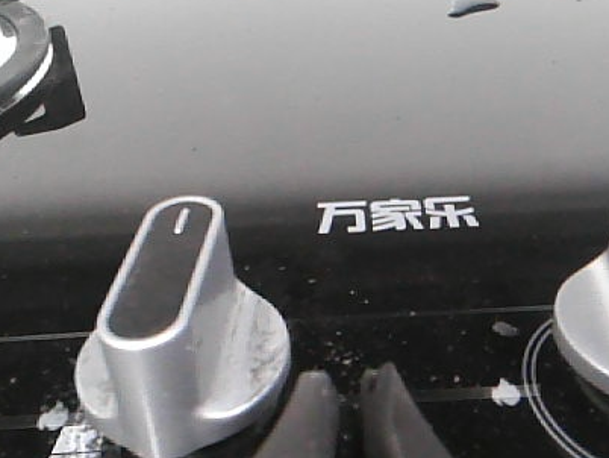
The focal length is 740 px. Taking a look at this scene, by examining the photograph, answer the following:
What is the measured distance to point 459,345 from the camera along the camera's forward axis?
173 mm

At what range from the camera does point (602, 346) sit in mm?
139

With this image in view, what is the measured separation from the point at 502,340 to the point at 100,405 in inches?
3.52

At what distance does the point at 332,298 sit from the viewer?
0.631 feet

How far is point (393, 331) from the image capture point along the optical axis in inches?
7.06

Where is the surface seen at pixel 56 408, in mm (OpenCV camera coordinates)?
(-54, 39, 170)

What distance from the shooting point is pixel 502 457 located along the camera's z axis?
0.146 m

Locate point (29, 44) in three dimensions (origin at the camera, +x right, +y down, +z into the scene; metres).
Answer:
(-0.110, -0.074, 0.309)

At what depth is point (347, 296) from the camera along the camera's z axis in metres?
0.192

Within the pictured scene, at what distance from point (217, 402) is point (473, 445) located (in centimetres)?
5.2

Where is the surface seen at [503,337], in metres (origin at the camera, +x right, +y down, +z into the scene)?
(0.047, 0.025, 0.174)

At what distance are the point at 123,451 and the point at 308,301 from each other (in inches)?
2.29

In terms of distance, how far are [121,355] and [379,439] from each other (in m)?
0.054

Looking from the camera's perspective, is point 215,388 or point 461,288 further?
point 461,288

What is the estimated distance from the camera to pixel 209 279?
14.2 cm

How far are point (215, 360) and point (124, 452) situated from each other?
0.032 metres

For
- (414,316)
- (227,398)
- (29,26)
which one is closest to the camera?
(227,398)

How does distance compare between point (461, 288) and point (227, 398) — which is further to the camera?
point (461, 288)

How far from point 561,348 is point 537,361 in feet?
0.069

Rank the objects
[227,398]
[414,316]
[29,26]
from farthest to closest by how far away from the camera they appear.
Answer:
[29,26]
[414,316]
[227,398]

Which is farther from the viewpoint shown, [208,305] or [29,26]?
[29,26]

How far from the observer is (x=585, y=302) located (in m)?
0.146

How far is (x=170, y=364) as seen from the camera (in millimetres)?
128
